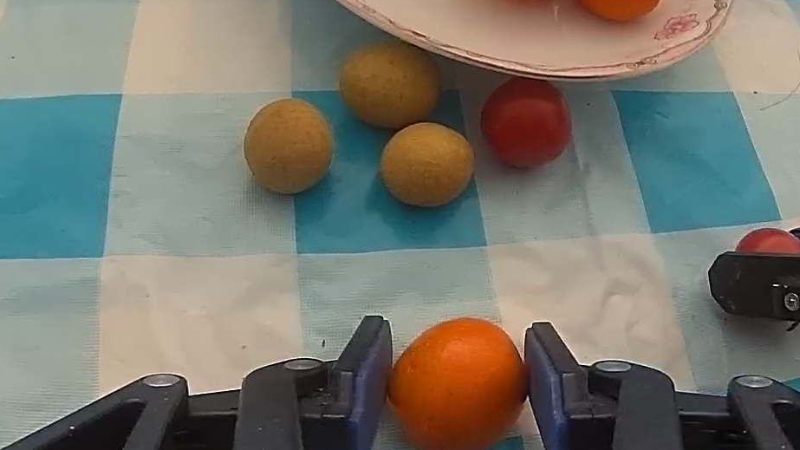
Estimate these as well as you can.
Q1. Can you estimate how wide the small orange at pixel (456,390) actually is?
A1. About 0.030 m.

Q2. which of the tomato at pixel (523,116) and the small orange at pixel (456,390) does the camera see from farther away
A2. It would be the tomato.

